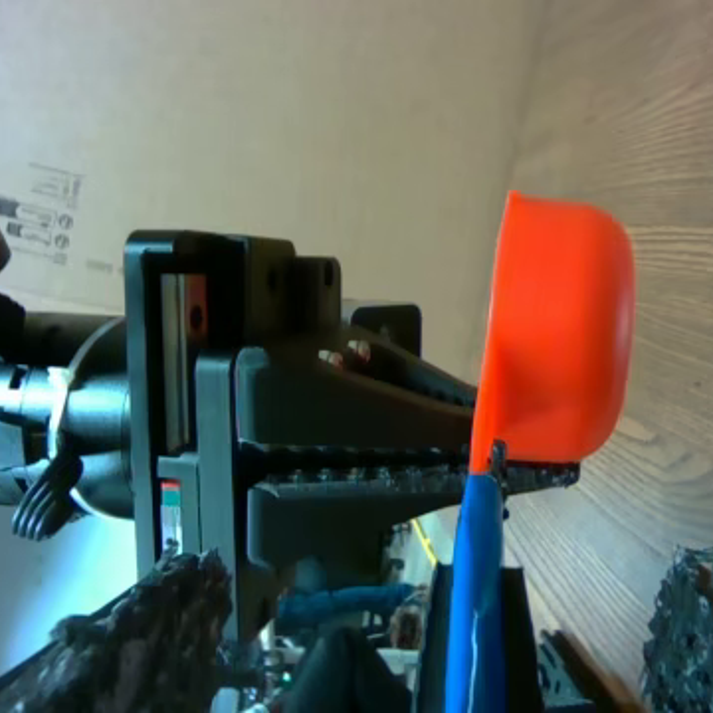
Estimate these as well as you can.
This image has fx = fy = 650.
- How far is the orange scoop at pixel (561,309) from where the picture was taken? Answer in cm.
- 13 cm.
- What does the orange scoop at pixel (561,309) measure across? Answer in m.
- 0.03 m.
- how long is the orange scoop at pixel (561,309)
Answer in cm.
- 5 cm.
